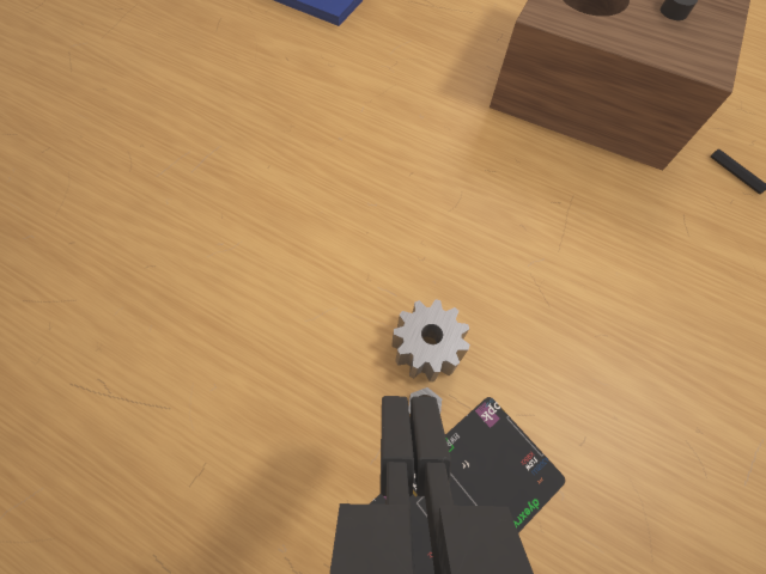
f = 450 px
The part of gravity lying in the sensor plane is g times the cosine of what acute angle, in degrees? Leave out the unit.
64
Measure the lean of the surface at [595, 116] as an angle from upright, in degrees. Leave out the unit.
0
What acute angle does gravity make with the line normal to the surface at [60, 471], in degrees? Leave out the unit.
0
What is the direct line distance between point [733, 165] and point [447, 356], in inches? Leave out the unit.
9.8
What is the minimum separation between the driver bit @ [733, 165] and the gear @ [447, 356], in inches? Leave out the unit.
8.9
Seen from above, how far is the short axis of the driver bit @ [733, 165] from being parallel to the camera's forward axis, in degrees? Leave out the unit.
53
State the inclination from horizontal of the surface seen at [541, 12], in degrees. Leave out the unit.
0
